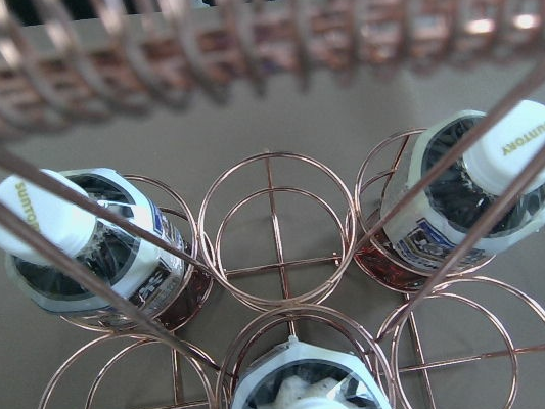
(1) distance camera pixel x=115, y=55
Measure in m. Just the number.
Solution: 0.065
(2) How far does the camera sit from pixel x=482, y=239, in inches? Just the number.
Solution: 7.6
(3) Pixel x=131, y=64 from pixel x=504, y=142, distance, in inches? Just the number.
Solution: 5.6
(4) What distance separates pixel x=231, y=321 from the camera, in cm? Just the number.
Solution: 35.1
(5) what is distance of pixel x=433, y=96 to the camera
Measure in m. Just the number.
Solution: 0.408
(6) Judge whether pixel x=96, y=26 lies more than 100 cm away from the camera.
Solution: no
